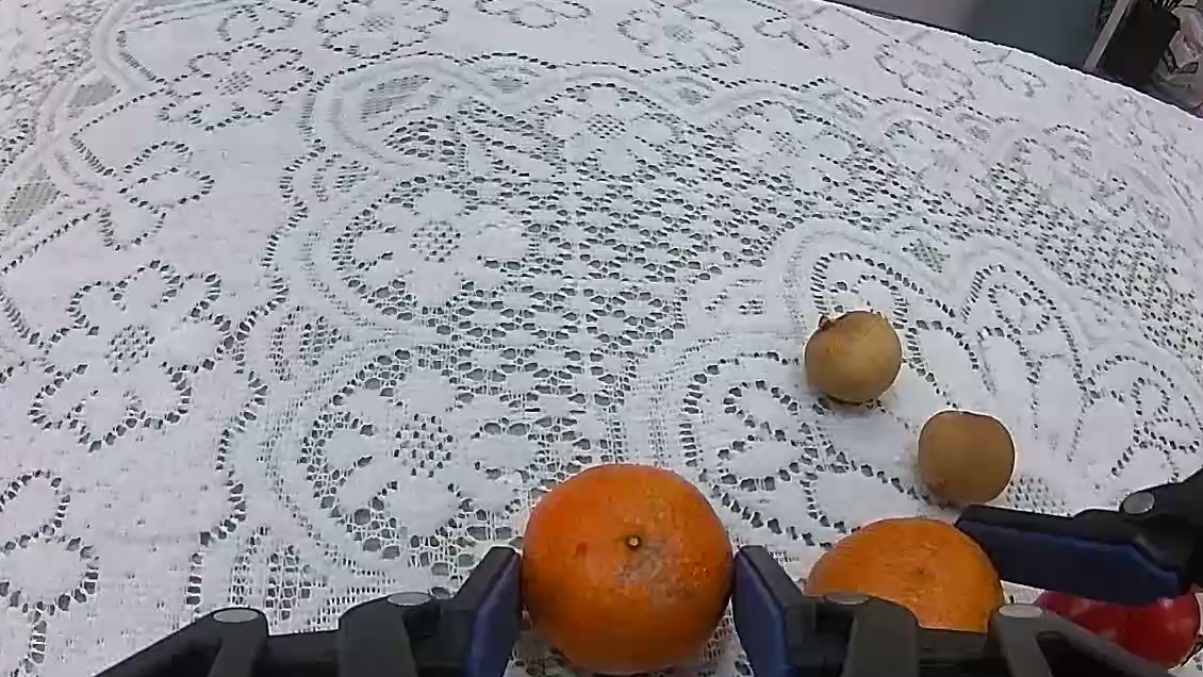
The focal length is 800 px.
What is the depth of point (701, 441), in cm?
20.8
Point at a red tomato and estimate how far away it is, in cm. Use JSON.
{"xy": [1160, 634], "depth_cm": 16.3}
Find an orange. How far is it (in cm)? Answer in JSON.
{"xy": [628, 552], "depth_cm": 14.3}
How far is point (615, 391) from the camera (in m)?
0.21
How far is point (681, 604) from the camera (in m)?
0.14
